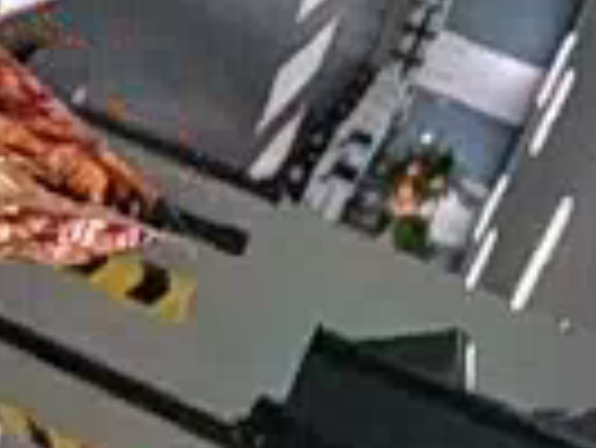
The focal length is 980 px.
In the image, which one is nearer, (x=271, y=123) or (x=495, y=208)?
(x=271, y=123)

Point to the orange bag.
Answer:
[69, 159]

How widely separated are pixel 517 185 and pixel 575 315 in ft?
19.437

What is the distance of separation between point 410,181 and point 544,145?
5.911ft

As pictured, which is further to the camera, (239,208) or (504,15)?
(504,15)

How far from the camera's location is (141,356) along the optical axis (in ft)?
9.028

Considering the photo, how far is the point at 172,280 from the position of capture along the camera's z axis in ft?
8.732

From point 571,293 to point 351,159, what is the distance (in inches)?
151.46

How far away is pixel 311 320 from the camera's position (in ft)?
9.183

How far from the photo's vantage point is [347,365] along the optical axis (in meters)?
1.850

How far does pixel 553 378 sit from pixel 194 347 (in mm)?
1075

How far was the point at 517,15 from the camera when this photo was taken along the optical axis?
1488.5 cm

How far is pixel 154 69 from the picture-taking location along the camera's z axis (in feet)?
13.880

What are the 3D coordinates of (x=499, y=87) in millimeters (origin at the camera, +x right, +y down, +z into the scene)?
(3161, -2168, 15262)

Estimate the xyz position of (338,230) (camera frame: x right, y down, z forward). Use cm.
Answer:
(13.6, 1.8, 333.2)

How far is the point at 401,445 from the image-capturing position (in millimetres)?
1838

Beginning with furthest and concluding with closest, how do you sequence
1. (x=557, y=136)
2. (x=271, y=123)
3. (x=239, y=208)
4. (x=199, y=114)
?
(x=557, y=136) > (x=271, y=123) > (x=199, y=114) > (x=239, y=208)

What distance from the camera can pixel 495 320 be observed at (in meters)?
3.134
